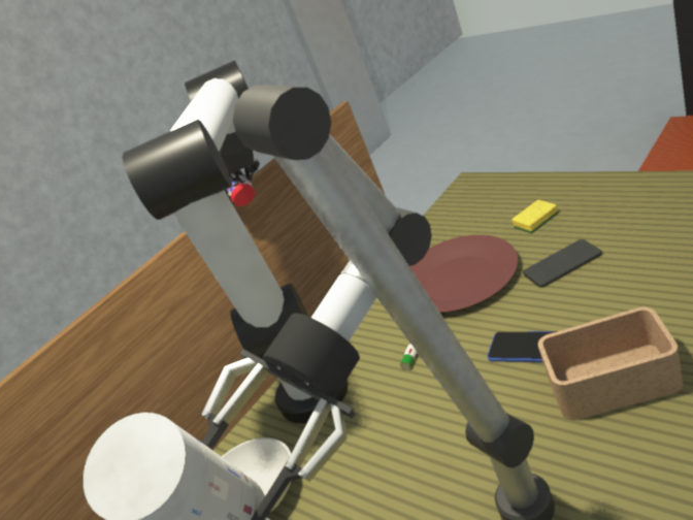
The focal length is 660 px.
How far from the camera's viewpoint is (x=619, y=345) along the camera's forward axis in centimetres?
104.7

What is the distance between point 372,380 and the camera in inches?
48.52

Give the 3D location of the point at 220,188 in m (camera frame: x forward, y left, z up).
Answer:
(0.933, 0.177, 0.101)

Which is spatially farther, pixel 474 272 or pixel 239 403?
pixel 474 272

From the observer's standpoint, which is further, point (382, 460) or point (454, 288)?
point (454, 288)

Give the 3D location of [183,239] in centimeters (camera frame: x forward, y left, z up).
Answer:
(152.1, 37.3, 4.6)

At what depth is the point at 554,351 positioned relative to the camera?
1.053 meters

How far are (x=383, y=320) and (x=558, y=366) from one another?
40.8 centimetres

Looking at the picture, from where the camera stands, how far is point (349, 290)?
0.658 meters

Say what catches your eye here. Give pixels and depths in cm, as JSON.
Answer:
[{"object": "phone", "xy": [562, 263], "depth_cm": 128.7}, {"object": "bin", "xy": [606, 353], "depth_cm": 105.6}, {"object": "plate", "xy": [465, 270], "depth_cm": 139.7}, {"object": "sponge", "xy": [534, 217], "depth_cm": 142.7}]

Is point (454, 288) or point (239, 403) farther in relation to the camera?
point (454, 288)

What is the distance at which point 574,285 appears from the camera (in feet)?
4.048

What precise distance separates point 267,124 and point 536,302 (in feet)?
2.820

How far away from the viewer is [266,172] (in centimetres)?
168.5

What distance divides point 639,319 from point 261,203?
97.4 centimetres

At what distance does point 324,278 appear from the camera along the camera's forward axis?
187.1cm

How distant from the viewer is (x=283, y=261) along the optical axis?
175.1 cm

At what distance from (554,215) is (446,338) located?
33.41 inches
